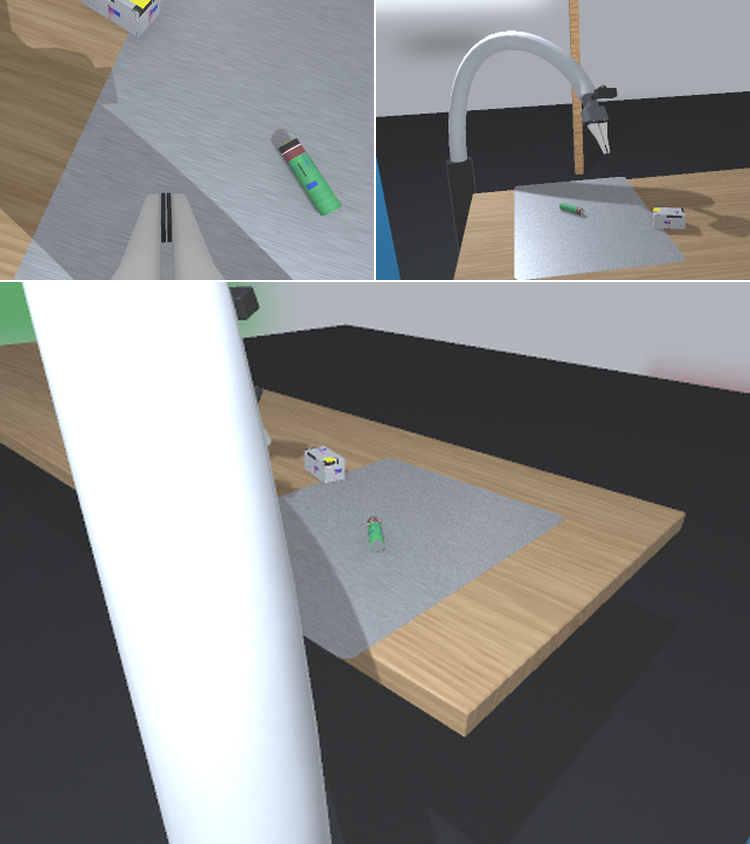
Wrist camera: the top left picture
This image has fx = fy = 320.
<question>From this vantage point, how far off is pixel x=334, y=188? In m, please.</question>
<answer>Seen from the camera, pixel x=334, y=188 lies at a depth of 0.289 metres.</answer>
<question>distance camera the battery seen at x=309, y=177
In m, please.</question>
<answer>Relative to the camera, the battery seen at x=309, y=177 sits at a depth of 0.270 metres.</answer>
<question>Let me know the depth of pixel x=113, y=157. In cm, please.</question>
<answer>Pixel x=113, y=157 has a depth from the camera of 26.8 centimetres.</answer>
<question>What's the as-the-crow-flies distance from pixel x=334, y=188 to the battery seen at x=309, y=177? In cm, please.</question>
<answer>The 3D distance between pixel x=334, y=188 and the battery seen at x=309, y=177 comes to 3.6 centimetres.</answer>
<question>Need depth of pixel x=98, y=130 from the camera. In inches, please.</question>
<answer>The camera is separated from pixel x=98, y=130 by 10.8 inches.</answer>
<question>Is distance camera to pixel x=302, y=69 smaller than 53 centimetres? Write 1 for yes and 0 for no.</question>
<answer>1</answer>
